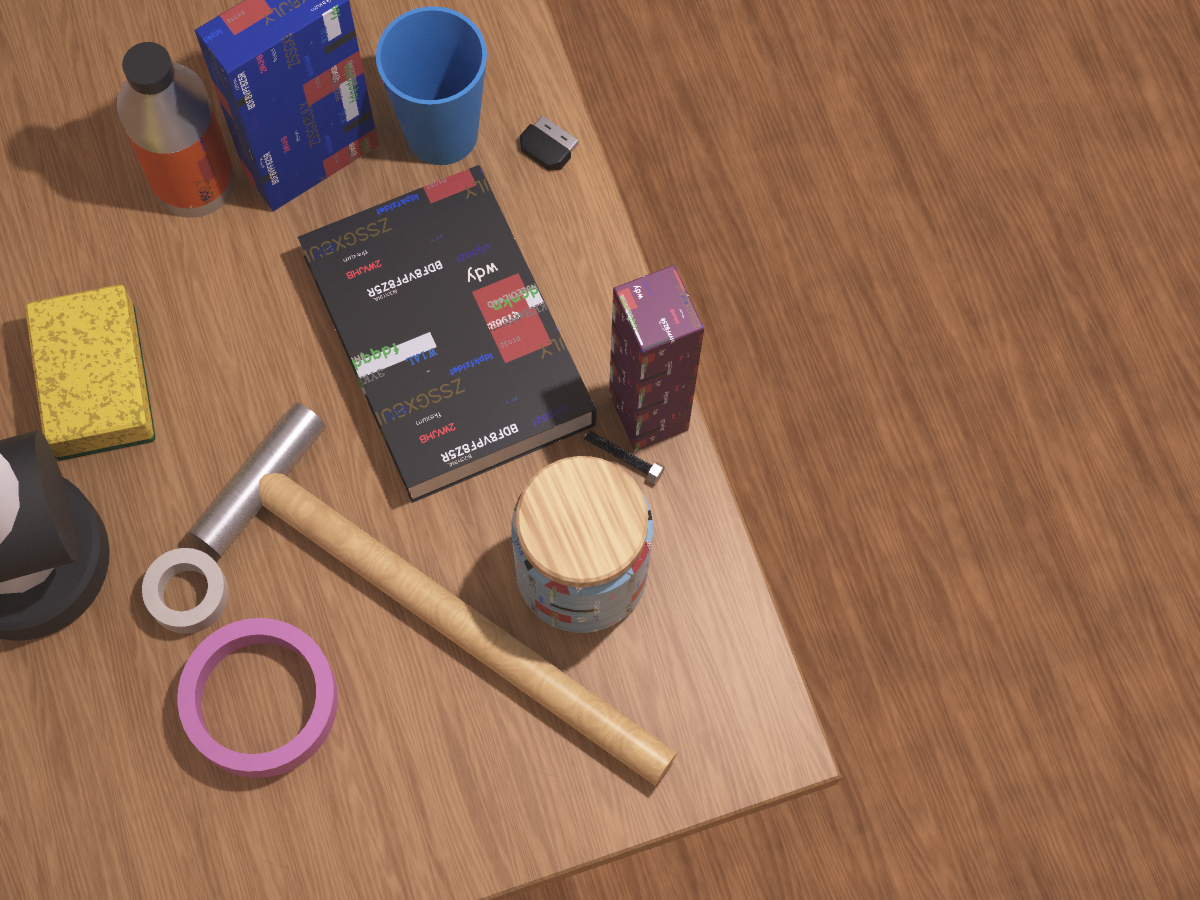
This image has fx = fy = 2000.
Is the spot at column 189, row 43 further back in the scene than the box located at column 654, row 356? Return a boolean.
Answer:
true
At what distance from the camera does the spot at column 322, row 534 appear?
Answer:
1.28 metres
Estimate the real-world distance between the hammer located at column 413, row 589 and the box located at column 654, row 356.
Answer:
0.23 metres
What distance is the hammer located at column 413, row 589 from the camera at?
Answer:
1.27 metres
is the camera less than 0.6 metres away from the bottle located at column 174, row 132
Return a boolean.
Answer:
false
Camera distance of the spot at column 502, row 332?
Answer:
1.32 metres
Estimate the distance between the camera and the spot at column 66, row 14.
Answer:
1.43 metres
